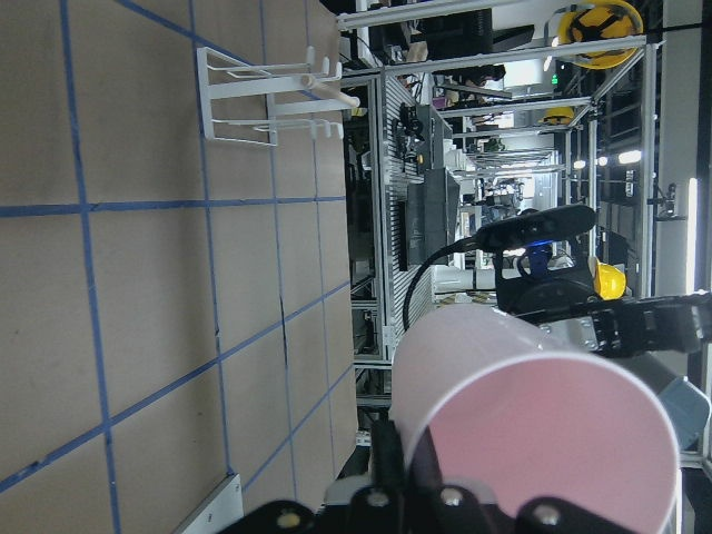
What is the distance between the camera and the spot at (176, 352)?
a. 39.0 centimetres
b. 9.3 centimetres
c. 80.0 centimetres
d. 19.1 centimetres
c.
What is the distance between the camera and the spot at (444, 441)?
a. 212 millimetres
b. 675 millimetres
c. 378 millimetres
a.
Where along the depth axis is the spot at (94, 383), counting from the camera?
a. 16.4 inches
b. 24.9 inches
b.
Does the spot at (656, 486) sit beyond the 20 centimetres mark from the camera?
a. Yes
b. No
b.
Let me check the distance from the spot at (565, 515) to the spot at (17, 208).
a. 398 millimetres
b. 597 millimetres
b.
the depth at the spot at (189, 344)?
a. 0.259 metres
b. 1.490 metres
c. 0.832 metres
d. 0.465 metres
c.
